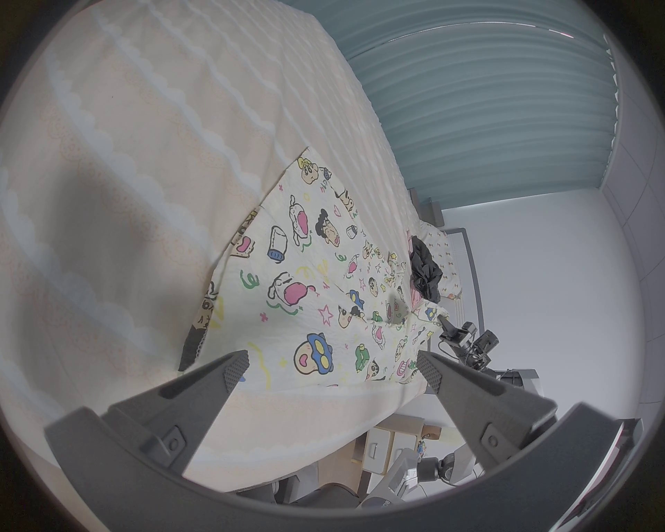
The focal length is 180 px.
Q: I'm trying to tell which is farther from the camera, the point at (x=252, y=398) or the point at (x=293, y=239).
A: The point at (x=293, y=239)
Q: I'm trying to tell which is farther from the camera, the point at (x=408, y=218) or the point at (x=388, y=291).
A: The point at (x=408, y=218)
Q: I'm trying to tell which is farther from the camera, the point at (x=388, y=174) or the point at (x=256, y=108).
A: The point at (x=388, y=174)
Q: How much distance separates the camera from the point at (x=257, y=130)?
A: Around 16.6 centimetres
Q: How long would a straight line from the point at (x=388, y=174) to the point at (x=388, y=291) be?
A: Around 57.0 centimetres
